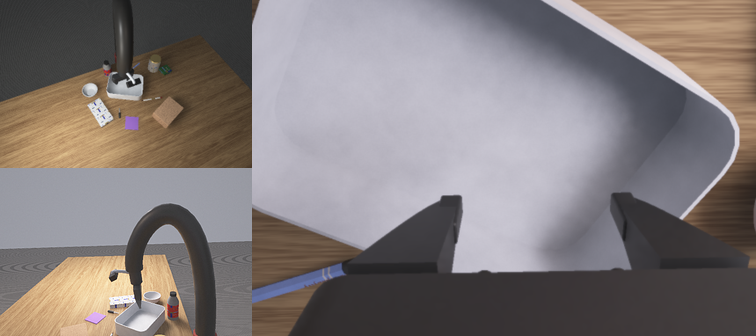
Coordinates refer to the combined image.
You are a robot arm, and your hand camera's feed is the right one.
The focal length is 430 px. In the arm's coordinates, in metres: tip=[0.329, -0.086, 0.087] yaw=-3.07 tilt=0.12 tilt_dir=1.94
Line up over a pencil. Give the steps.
Pencil: pixel (293, 283)
Spot straight below the gripper: (521, 107)
Offset right in the picture ≈ -0.159 m
Offset up in the picture ≈ -0.126 m
Picture right, in the arm's axes = (cos(yaw), sin(yaw)) = (cos(-3.07), sin(-3.07)) = (-0.997, -0.072)
Picture up, in the arm's axes = (-sin(yaw), cos(yaw)) = (0.072, -0.997)
Move = offset right × picture right + offset up × picture up = -0.159 × (-0.997, -0.072) + (-0.126) × (0.072, -0.997) = (0.149, 0.137) m
Target = tip + move = (0.329, -0.086) + (0.149, 0.137) = (0.478, 0.051) m
Length of the move = √(0.149² + 0.137²) = 0.202 m
Lined up already (within 0.02 m)? 0.202 ≥ 0.02, so no
